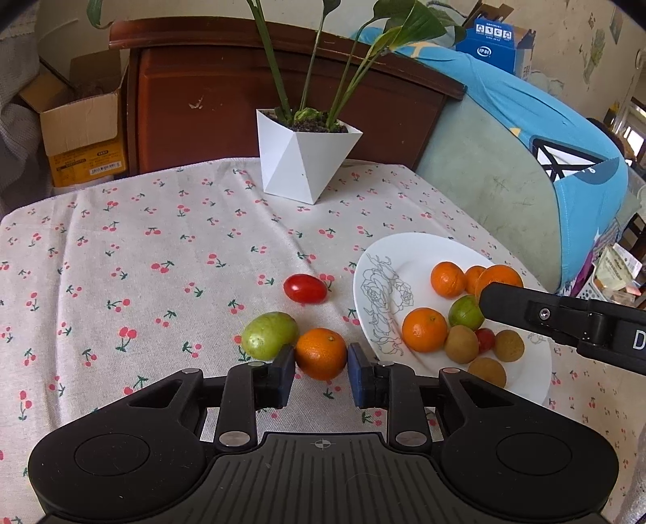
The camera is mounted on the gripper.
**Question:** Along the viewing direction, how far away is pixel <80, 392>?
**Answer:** It's roughly 4.7 inches from the lens.

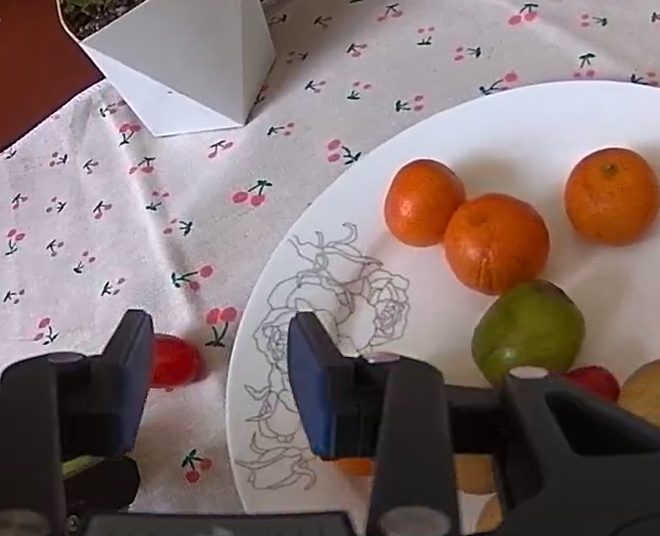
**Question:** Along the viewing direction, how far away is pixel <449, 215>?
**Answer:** It's roughly 8.6 inches from the lens.

